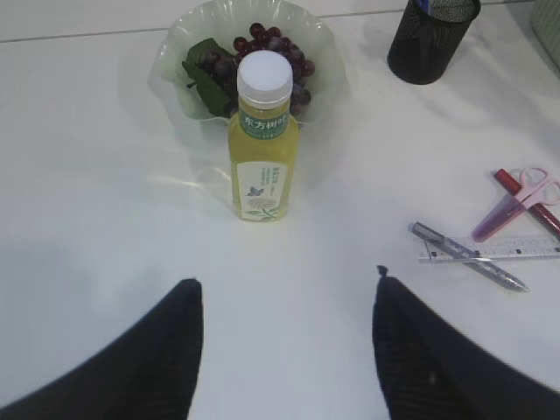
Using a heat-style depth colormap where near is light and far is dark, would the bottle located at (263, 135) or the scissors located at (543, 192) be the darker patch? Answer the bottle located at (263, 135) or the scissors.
The scissors.
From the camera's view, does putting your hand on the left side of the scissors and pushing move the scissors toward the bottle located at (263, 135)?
No.
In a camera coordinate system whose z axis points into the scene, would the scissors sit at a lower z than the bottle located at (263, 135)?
No.
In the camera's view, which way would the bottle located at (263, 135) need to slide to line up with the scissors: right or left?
Right.
